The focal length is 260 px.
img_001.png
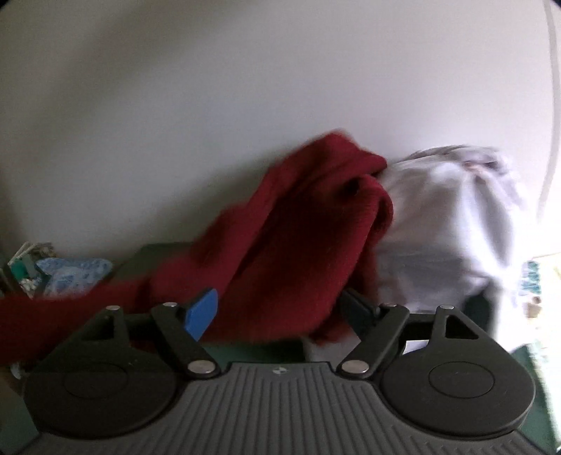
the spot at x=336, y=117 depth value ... 46 cm
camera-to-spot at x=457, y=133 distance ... 44 cm
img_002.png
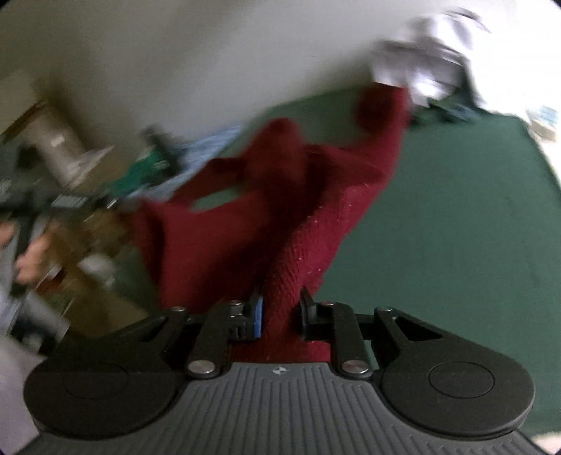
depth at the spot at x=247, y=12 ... 63 cm
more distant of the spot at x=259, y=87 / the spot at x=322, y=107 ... the spot at x=259, y=87
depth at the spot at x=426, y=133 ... 37 cm
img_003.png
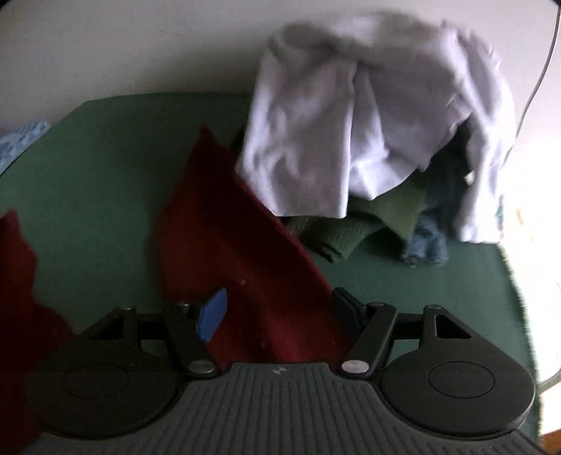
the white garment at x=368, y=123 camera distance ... 19 cm
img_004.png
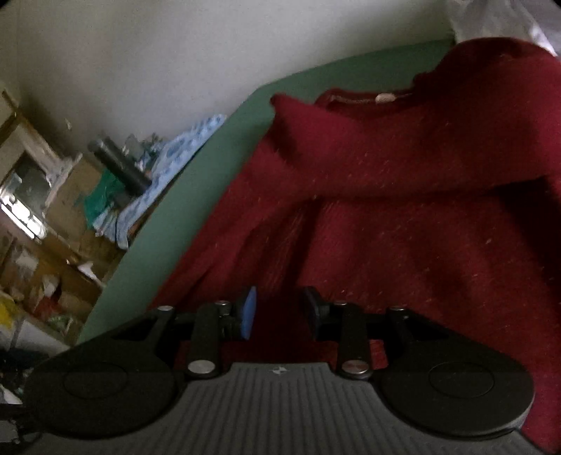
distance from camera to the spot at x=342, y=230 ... 19 cm
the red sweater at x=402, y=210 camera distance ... 18 cm
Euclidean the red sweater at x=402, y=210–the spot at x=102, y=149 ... 62 cm
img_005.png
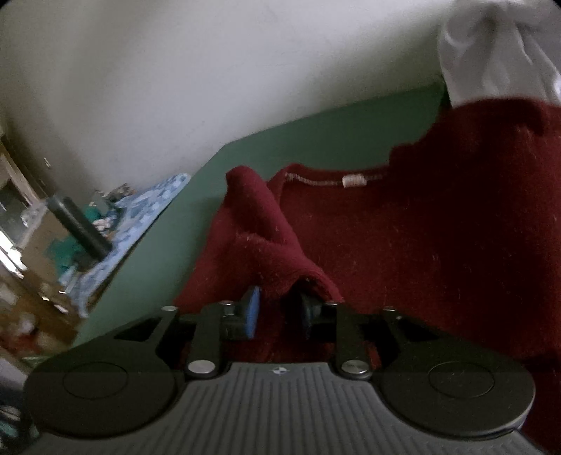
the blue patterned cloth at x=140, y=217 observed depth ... 61 cm
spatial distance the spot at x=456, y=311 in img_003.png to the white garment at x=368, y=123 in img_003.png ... 17 cm
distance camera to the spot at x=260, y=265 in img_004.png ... 21 cm
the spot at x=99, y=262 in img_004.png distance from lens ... 109 cm
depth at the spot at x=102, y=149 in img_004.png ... 48 cm
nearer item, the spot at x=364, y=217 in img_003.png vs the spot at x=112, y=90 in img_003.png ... the spot at x=364, y=217 in img_003.png
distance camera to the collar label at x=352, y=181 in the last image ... 26 cm
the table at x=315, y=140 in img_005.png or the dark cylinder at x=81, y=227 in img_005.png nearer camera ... the table
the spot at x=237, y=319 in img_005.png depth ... 9 cm
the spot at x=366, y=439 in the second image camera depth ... 3 cm
